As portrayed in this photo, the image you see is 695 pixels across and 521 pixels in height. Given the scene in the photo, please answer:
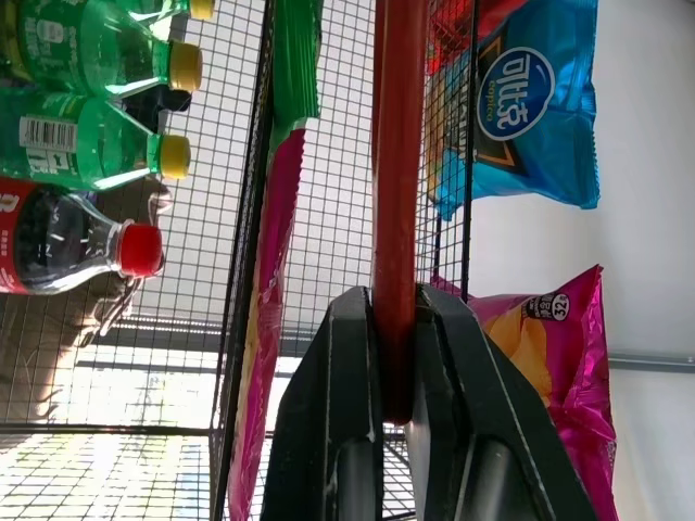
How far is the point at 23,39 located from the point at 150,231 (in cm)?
12.9

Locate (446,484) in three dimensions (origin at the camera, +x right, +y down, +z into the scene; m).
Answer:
(0.015, 0.033, 0.062)

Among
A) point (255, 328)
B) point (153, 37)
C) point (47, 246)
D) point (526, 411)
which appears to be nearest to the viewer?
point (526, 411)

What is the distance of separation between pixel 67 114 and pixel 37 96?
0.021 meters

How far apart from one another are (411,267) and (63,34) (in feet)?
0.895

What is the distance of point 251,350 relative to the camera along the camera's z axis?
0.500 ft

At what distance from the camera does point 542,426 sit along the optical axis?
2.41 inches

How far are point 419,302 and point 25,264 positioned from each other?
217 millimetres

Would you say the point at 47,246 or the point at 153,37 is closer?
the point at 47,246

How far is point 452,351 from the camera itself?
2.72 inches

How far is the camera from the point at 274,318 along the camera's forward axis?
15.6 cm

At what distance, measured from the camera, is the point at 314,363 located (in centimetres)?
7.0

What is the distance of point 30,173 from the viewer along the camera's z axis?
0.254 meters

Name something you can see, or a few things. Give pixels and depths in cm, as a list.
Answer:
- opener (399, 163): 7.6 cm

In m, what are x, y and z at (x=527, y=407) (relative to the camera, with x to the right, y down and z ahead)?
(0.027, 0.022, 0.063)

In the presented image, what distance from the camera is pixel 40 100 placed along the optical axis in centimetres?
24.7

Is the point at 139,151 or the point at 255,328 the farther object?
the point at 139,151

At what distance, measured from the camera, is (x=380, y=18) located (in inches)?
3.00
